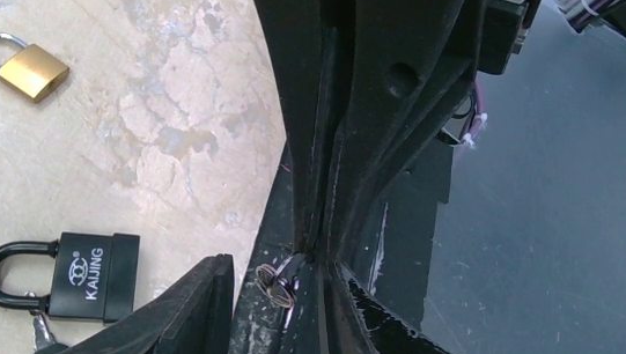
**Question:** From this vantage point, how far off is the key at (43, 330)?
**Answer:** 29.1 cm.

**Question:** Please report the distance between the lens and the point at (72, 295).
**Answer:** 28.6 cm.

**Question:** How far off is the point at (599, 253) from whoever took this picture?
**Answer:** 52.5 cm.

